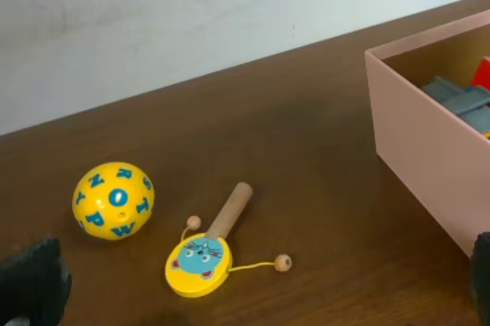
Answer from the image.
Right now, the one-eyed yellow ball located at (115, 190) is twenty-seven centimetres from the gripper tips.
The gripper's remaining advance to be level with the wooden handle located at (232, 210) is twenty centimetres.
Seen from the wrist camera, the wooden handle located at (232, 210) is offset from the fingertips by three centimetres left.
